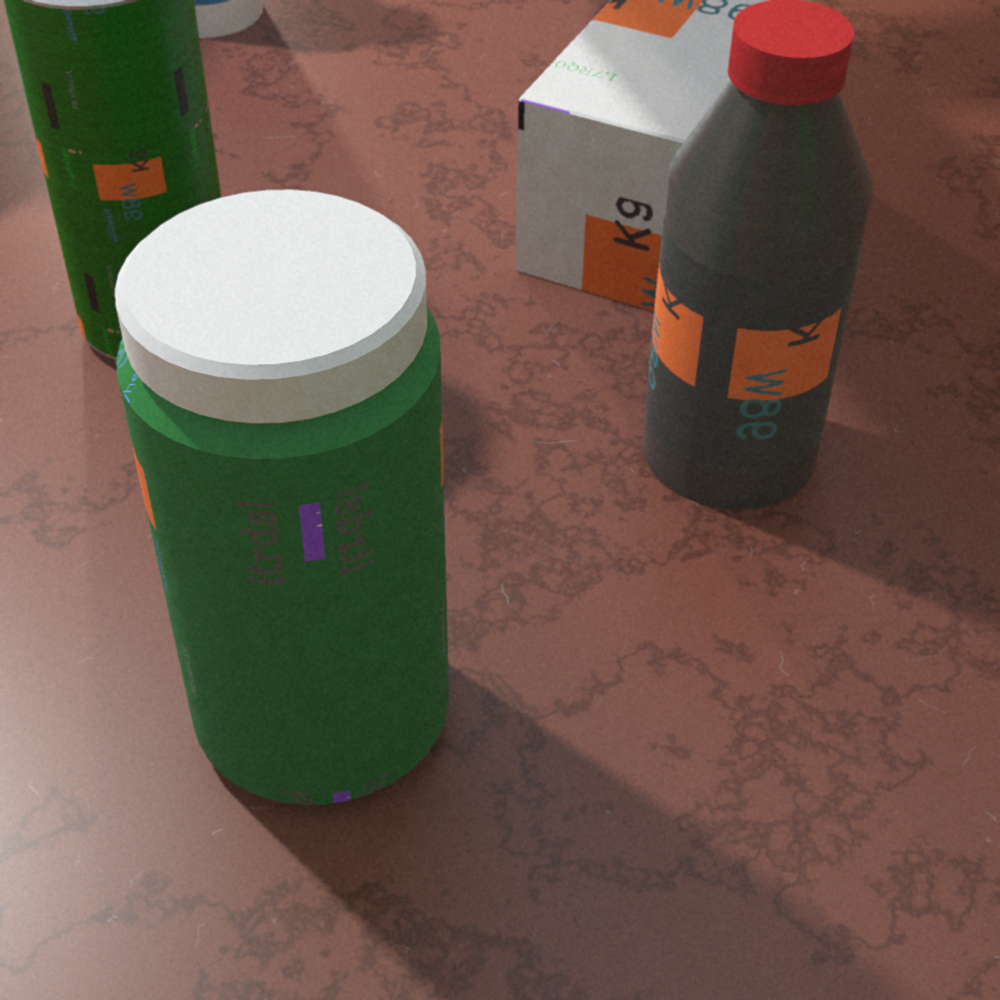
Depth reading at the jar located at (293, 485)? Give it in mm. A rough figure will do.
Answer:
308
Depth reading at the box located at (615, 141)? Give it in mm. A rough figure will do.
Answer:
498
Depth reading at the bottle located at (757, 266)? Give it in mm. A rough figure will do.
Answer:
406
